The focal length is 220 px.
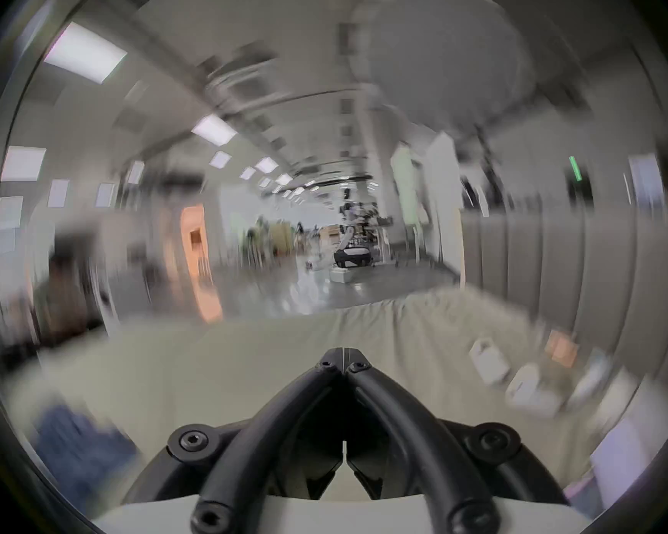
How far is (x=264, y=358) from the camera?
598 millimetres

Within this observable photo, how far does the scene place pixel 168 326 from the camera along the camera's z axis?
1.983ft

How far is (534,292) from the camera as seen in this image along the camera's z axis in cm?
47.4

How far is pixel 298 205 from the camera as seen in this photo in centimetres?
526.2

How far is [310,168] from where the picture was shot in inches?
211.47

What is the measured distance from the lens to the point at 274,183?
5447 millimetres

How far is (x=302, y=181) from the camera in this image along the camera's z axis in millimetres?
5461

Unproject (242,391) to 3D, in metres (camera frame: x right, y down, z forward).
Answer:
(-0.218, 0.297, 0.439)

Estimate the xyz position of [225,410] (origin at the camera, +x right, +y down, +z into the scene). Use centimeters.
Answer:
(-23.4, 30.7, 36.5)

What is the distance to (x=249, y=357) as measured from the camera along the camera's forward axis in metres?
0.585

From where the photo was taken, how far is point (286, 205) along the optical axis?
17.105 ft
